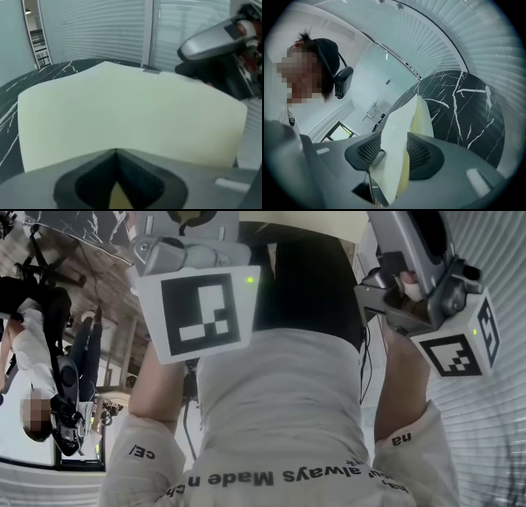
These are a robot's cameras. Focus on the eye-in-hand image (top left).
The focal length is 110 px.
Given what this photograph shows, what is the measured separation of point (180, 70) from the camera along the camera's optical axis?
6.76 inches

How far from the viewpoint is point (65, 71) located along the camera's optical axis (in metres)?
0.403

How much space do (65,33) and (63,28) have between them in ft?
0.141

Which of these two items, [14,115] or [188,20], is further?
[188,20]

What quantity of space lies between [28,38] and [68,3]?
56.48 inches

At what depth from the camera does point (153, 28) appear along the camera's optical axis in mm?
392

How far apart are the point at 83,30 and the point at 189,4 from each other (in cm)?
59.2

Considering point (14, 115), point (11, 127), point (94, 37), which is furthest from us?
point (94, 37)

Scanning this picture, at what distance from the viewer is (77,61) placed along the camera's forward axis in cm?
50.2

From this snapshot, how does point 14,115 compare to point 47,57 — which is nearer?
point 14,115

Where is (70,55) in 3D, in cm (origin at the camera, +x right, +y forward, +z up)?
(-48.7, 76.1, 40.1)

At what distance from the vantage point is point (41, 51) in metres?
1.582

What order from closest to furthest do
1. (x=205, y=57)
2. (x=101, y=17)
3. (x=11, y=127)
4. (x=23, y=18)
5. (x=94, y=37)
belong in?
(x=205, y=57)
(x=11, y=127)
(x=101, y=17)
(x=94, y=37)
(x=23, y=18)

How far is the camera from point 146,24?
1.273 feet

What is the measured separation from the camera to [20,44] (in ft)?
3.438

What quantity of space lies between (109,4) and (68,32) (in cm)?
41.8

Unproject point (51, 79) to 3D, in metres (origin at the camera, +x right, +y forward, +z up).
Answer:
(-0.305, 0.351, 0.097)

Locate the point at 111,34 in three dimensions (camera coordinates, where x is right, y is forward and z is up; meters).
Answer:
(-0.093, 0.500, 0.368)

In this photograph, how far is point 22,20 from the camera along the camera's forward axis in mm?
888

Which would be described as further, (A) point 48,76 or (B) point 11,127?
(A) point 48,76

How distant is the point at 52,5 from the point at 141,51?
84.5 cm

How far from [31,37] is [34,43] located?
0.394ft

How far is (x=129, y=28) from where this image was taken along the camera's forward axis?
444 mm
